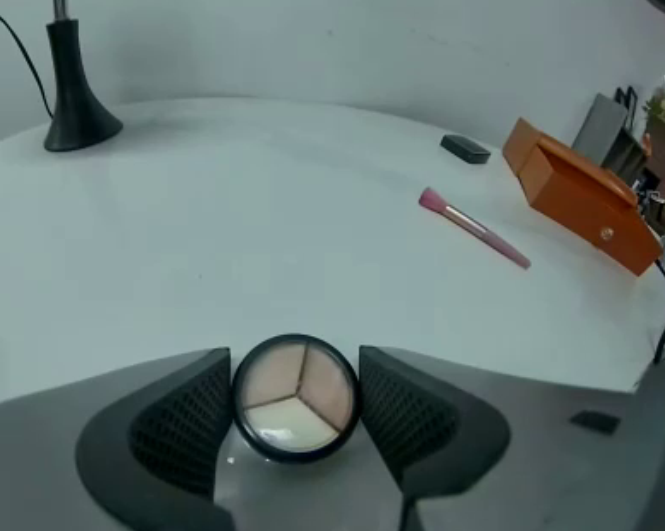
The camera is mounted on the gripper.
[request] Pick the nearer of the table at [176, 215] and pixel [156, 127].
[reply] The table at [176, 215]
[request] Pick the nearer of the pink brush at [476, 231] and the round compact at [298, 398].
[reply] The round compact
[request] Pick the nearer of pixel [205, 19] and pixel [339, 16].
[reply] Pixel [205, 19]
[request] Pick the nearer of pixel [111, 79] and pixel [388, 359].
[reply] Pixel [388, 359]
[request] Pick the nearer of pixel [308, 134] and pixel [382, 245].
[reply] Pixel [382, 245]
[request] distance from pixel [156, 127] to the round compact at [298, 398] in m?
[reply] Around 0.328 meters
